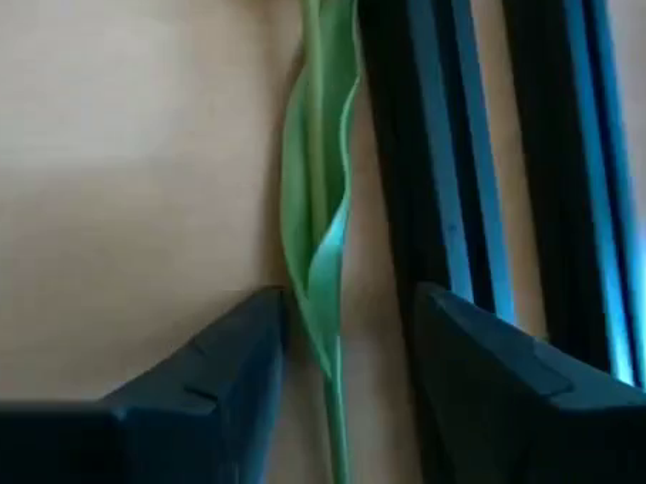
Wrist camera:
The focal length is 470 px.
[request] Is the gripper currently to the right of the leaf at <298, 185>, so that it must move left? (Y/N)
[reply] Y.
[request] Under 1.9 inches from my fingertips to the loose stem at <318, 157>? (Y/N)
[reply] Y.
